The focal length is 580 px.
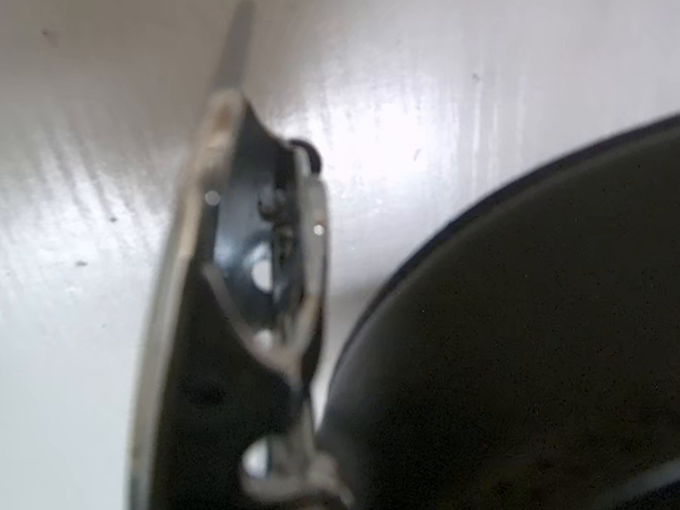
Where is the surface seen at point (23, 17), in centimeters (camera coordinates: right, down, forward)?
(-5.7, -4.0, 9.4)

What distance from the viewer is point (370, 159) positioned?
131 millimetres

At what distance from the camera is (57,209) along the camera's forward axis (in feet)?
0.380

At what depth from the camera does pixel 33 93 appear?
0.101m

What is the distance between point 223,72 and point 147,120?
0.059 feet

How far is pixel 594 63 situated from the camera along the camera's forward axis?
0.132 meters

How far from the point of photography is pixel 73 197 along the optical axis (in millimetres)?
115

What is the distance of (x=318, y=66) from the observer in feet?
0.376

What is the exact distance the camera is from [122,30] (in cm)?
10.0

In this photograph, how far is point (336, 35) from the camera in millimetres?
112

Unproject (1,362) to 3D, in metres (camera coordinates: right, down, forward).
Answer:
(-0.081, 0.023, 0.133)

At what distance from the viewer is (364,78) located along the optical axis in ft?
0.390

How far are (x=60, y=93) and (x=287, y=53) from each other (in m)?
0.045

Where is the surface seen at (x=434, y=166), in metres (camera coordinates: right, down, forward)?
(0.021, -0.020, 0.136)
